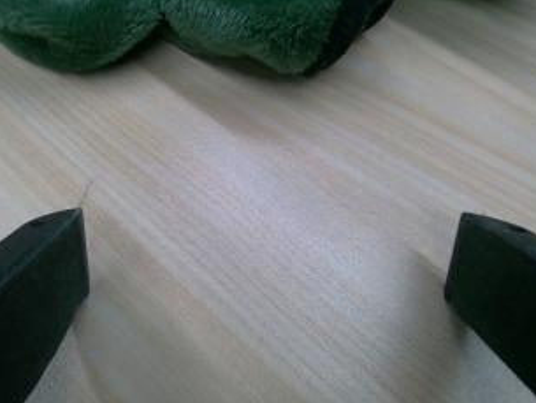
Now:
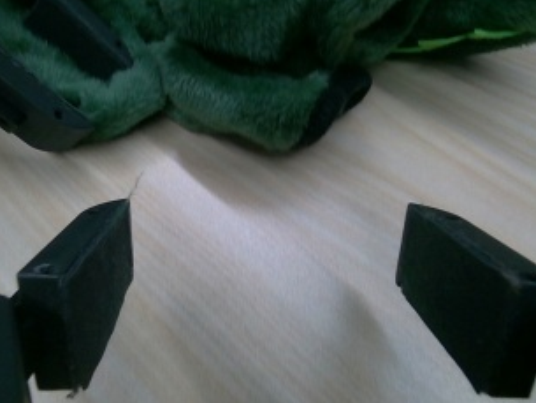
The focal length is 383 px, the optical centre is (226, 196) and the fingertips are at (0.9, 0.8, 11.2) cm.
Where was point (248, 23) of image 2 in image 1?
out of view
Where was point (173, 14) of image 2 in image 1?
out of view
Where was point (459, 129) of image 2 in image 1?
[485, 54]
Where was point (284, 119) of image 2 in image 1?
[302, 33]
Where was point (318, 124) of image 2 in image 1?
[340, 39]
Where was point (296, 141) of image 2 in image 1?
[312, 61]
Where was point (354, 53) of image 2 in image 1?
out of view
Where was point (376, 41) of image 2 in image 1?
out of view
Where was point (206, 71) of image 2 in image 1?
out of view
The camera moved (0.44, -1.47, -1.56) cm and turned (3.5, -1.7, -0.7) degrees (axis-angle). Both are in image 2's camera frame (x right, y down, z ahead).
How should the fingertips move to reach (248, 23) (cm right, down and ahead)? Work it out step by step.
Same point in image 1: out of view, so can't triangulate
Estimated depth: about 11.7 cm
Right of the camera = (x - centre x) * depth / focal length = (248 - 226) * 11.7 / 383 = 0.7 cm
Down from the camera = (y - centre y) * depth / focal length = (23 - 196) * 11.7 / 383 = -5.3 cm
From the fingertips = (right, down, depth) - fingertips = (0.7, -5.3, 11.7) - (0.9, 0.8, 11.2) = (-0.2, -6.1, 0.5) cm
Between the fingers? no
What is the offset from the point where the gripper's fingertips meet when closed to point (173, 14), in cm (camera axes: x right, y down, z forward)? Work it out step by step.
Same point in image 1: out of view, so can't triangulate
Estimated depth: about 12.5 cm
Right of the camera = (x - centre x) * depth / focal length = (173 - 226) * 12.5 / 383 = -1.7 cm
Down from the camera = (y - centre y) * depth / focal length = (14 - 196) * 12.5 / 383 = -5.9 cm
From the fingertips = (right, down, depth) - fingertips = (-1.7, -5.9, 12.5) - (0.9, 0.8, 11.2) = (-2.6, -6.7, 1.3) cm
Between the fingers? no
